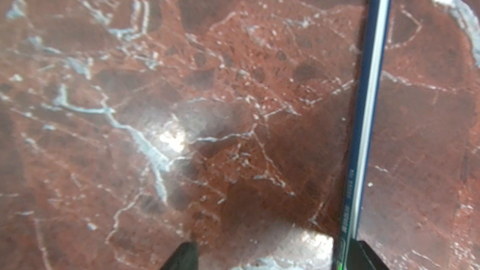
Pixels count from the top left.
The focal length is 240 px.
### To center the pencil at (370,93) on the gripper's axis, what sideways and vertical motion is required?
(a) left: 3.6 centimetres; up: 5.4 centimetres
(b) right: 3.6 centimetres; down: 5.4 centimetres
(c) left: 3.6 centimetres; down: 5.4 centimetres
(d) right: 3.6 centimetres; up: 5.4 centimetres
d

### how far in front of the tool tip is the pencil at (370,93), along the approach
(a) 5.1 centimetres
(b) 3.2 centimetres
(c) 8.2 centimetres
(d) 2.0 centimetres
d

